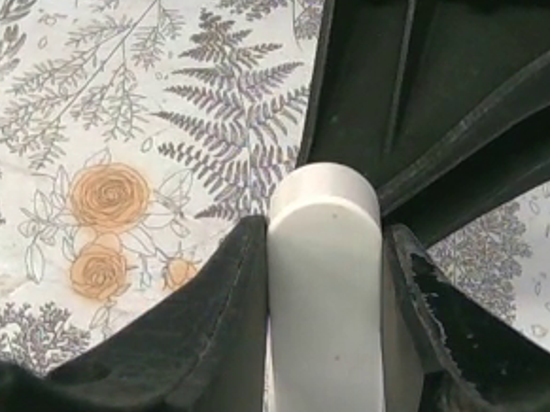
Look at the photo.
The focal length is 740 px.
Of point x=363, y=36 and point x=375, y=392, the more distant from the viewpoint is point x=363, y=36.
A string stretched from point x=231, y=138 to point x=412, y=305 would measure 0.321 m.
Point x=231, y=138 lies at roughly 0.413 m from the camera.
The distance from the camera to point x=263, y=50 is 0.443 m.
